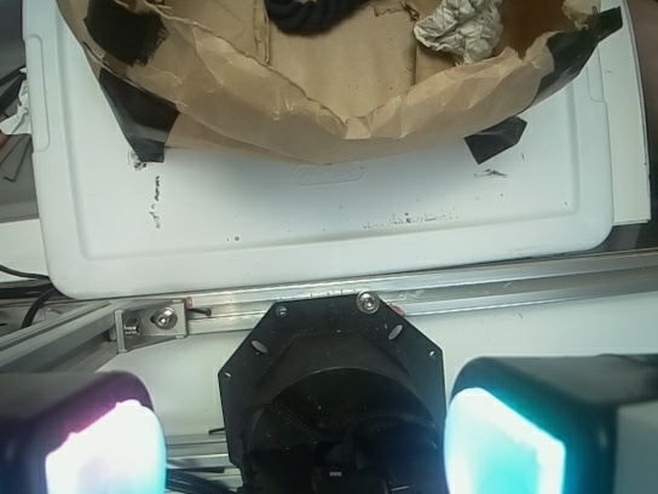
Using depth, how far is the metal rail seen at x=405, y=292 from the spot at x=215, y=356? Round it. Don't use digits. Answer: Fourteen centimetres.
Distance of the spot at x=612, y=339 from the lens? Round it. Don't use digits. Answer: Twenty-eight centimetres.
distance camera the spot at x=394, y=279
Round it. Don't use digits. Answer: Twenty-seven centimetres.
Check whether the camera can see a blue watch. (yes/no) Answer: No.
